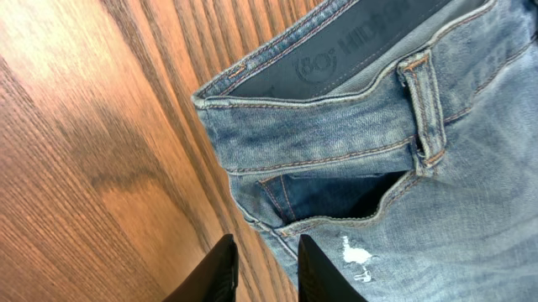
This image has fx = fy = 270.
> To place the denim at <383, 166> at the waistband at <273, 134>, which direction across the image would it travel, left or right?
Left
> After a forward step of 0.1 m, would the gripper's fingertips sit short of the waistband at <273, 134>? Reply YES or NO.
NO
